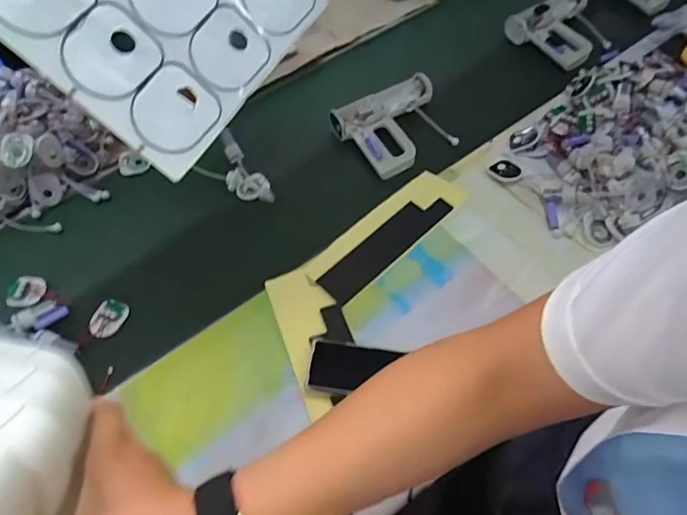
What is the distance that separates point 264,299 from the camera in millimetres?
755

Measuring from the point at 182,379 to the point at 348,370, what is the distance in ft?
0.785

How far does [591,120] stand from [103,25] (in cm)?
77.7

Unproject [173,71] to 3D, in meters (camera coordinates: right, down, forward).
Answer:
(-0.109, -0.119, 0.311)

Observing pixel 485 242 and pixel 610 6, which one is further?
pixel 610 6

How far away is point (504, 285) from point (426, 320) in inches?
5.68

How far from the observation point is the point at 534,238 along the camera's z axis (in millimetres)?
788

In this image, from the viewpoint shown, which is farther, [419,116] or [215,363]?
[419,116]

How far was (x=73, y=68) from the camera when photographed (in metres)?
0.281

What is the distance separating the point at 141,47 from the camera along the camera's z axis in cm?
30.2

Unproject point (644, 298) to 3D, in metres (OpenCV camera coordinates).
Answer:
(0.137, 0.019, 0.222)

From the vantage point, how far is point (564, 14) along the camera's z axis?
1.054 metres

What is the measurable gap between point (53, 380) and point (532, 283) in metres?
0.657

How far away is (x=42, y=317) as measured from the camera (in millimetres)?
752

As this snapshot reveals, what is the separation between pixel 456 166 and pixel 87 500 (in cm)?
75.2

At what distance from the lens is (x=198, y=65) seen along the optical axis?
319mm

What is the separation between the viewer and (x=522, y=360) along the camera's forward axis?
283 millimetres

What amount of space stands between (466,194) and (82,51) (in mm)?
654

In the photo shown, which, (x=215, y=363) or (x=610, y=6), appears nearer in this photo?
(x=215, y=363)

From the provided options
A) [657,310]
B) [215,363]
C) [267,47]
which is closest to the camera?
[657,310]

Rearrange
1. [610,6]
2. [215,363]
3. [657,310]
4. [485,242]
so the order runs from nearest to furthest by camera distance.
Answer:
[657,310]
[215,363]
[485,242]
[610,6]

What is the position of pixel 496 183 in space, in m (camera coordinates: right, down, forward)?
(0.266, -0.129, 0.842)

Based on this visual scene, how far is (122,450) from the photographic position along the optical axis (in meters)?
0.295
